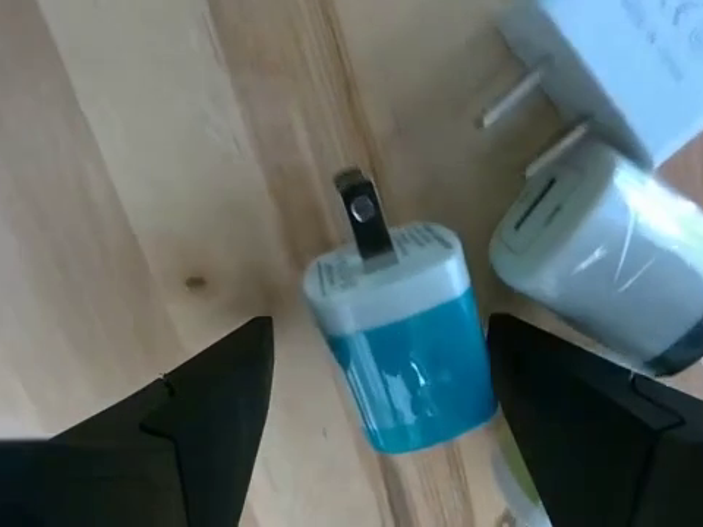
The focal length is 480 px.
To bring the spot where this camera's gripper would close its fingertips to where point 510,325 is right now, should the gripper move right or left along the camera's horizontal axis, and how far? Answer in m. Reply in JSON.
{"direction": "right", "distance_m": 0.023}

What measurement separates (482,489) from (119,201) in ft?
0.384

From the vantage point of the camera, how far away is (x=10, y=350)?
11.5cm

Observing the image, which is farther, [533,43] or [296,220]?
[296,220]

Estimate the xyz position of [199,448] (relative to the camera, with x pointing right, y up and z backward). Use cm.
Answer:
(-2.1, -2.5, -6.4)

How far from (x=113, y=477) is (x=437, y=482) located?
0.337 ft

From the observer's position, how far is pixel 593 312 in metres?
0.083

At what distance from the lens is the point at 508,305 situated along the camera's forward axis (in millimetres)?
110

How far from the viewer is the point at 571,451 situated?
0.250 ft

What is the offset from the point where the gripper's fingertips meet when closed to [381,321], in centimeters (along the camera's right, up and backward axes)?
(-0.4, 0.8, 2.9)

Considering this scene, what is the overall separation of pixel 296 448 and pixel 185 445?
7.0 cm

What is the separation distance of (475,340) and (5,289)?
4.20 inches

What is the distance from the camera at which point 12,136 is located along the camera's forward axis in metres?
0.099

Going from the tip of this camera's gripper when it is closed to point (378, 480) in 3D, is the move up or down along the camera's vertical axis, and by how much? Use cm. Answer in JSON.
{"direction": "down", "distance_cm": 4.0}

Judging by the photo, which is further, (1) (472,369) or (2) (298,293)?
(2) (298,293)

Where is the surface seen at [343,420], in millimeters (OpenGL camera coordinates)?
(-2, -40, -122)

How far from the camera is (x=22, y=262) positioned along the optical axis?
0.354 feet

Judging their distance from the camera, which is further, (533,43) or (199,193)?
(199,193)

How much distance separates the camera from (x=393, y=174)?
101mm

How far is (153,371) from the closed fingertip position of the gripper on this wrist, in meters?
0.060

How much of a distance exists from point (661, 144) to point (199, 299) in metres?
0.096

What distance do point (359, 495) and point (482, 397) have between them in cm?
6.1

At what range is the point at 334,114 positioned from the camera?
0.097 meters

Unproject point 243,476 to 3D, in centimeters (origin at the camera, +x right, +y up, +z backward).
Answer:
(-1.9, -3.8, -8.4)

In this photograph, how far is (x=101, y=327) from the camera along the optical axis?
11.3cm
